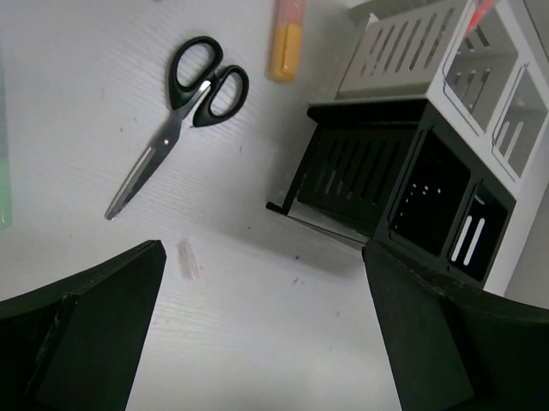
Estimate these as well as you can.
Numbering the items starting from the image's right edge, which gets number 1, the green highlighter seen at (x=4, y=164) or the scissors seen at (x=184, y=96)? the scissors
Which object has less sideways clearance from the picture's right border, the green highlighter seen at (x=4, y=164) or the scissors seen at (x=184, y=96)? the scissors
